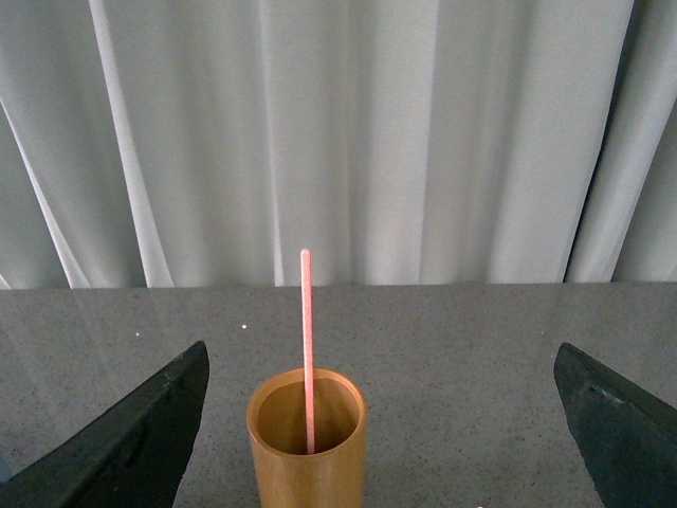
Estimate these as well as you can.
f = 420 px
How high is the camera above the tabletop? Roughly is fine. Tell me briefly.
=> It's 37 cm up.
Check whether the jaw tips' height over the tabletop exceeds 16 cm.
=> Yes.
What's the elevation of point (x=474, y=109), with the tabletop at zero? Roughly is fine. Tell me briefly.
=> Its height is 26 cm.
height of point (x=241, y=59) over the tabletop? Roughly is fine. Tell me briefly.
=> It's 32 cm up.
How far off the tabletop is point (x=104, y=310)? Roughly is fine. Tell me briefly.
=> It's 0 cm up.
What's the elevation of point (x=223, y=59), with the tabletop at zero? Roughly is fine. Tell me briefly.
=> Its height is 32 cm.
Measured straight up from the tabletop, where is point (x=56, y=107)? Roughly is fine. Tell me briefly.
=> Its height is 27 cm.
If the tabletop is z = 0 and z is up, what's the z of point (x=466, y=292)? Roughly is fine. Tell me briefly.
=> It's 0 cm up.
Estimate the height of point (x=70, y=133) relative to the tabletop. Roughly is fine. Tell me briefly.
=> It's 24 cm up.
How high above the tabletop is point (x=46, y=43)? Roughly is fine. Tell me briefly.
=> It's 34 cm up.
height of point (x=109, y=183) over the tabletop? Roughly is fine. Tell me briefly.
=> It's 16 cm up.
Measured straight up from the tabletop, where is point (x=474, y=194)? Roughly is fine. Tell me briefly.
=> It's 14 cm up.
